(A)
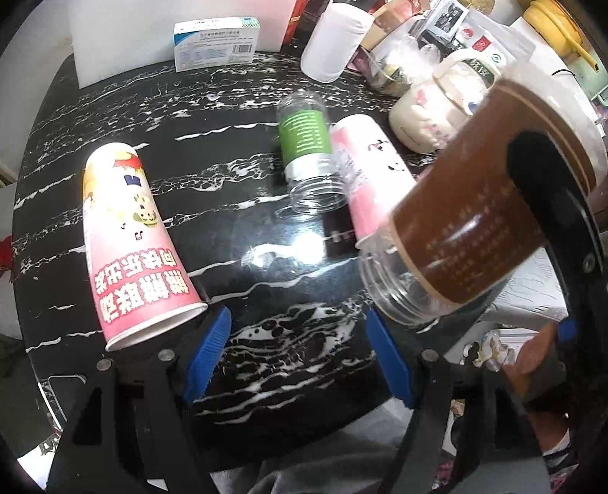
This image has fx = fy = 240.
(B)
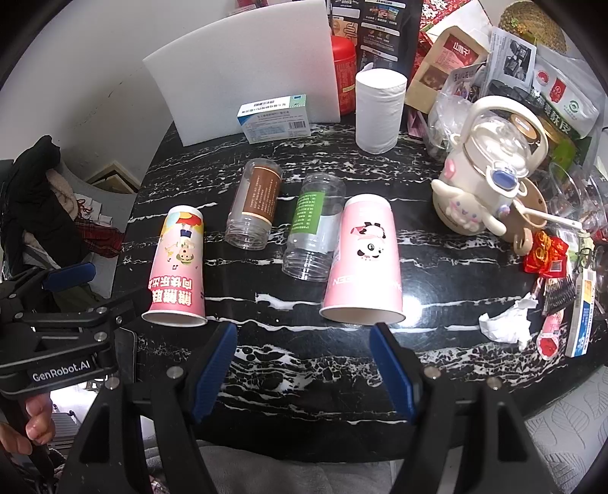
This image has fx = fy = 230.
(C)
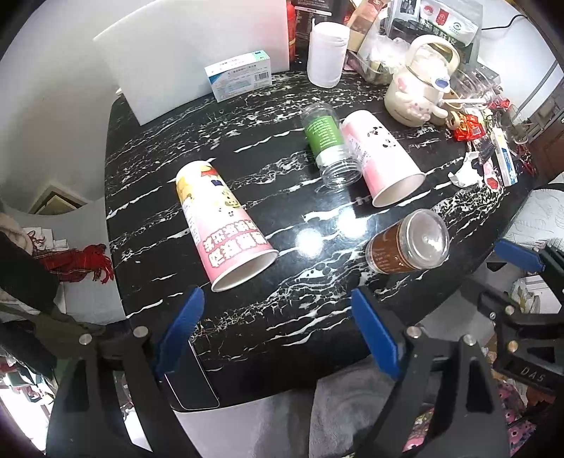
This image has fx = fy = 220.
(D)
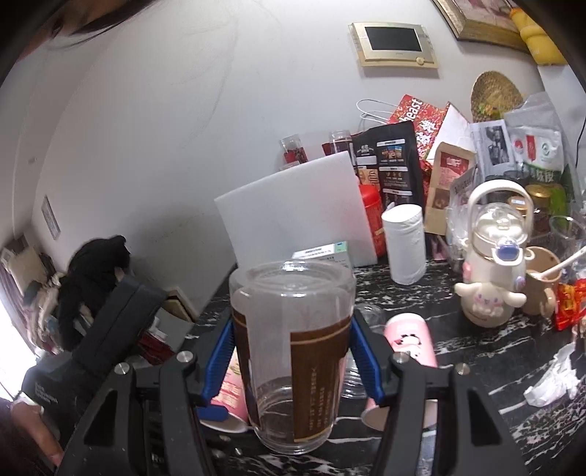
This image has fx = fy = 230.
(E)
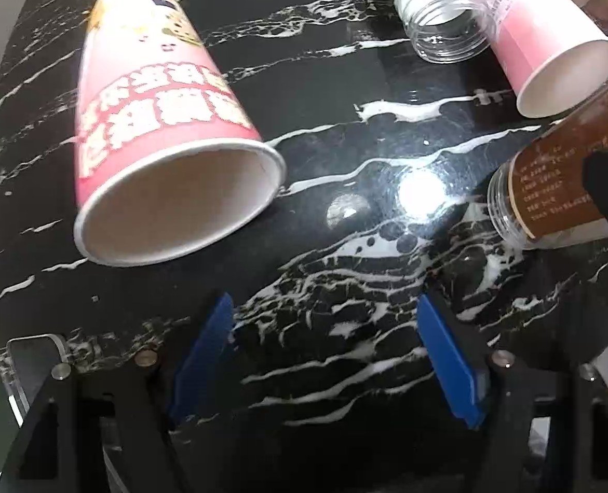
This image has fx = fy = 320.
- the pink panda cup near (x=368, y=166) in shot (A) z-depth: 20.7 centimetres.
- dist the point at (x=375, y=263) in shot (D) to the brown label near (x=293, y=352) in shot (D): 43.4 centimetres.
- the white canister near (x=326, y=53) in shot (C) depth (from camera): 29.3 centimetres.
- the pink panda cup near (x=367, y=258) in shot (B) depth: 21.4 centimetres.
